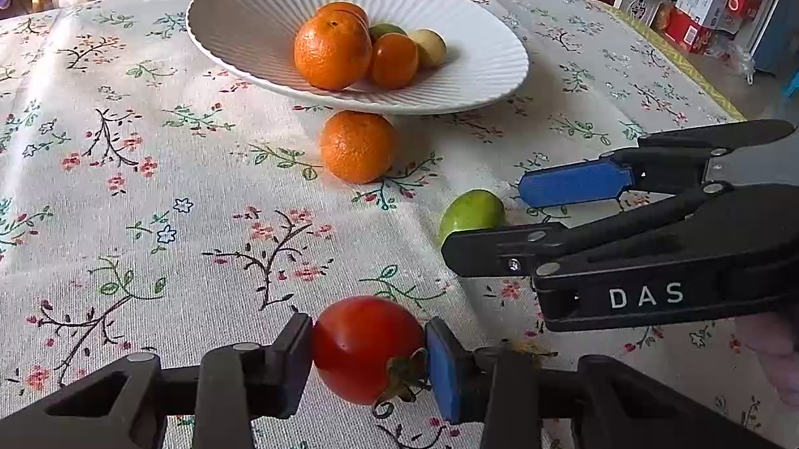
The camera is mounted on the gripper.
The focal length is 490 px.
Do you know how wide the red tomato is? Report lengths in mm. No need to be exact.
32
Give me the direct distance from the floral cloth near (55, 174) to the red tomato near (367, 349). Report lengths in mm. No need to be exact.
180
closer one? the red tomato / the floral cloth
red tomato
